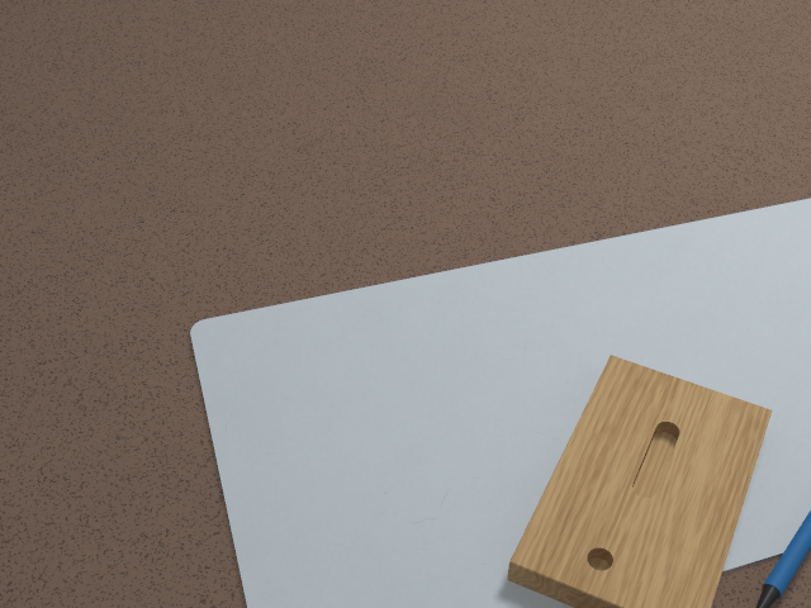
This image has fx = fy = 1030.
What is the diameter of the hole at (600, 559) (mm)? 13
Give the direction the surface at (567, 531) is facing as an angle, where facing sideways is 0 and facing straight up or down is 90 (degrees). 90
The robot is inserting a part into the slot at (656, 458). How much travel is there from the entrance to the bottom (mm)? 9
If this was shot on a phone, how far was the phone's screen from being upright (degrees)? 44
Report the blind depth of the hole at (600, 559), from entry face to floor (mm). 9
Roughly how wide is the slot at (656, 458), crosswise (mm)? 13
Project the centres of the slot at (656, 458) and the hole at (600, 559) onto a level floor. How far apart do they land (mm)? 71
